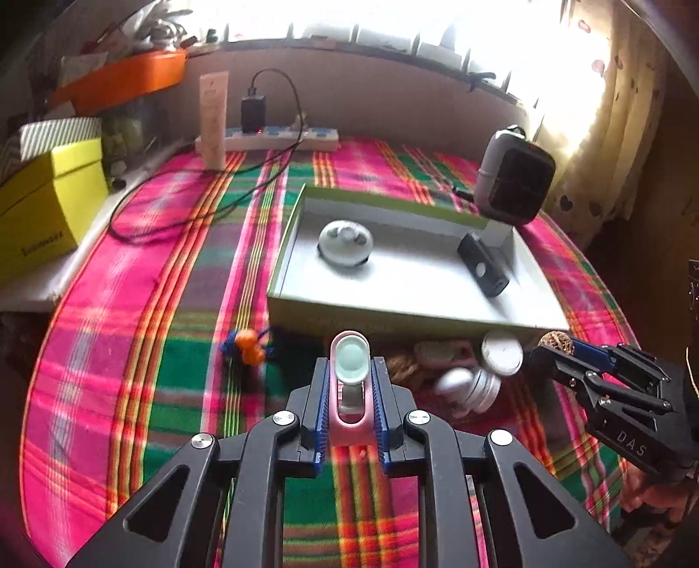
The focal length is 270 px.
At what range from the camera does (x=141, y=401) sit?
12.4cm

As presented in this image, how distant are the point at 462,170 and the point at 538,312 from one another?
1.276 ft

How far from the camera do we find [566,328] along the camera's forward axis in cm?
17.1

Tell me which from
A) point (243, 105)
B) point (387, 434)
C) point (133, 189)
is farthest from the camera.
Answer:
point (243, 105)

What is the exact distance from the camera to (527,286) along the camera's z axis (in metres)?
0.237

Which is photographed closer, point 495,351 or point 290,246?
point 495,351

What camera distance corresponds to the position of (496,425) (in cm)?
15.1

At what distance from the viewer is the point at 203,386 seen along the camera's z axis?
0.467 feet

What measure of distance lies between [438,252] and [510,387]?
0.487 feet

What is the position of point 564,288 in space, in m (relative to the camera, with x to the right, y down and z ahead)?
(0.285, -0.012, 0.274)

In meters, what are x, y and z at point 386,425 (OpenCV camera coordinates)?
(0.011, 0.038, 0.074)

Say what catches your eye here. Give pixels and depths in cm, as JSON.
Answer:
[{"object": "plaid cloth", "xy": [153, 306], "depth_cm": 16.9}, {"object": "pink bottle", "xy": [349, 385], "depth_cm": 10.4}, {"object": "wrinkled brown nut", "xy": [557, 343], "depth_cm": 14.4}, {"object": "shallow box", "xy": [393, 315], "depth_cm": 15.7}]

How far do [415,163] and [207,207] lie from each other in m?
0.367

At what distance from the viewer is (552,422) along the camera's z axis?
15.4 centimetres

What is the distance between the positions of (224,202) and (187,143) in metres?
0.317

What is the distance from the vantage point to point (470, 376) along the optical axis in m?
0.149

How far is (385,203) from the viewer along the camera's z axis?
0.258 meters

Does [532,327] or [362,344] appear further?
[532,327]
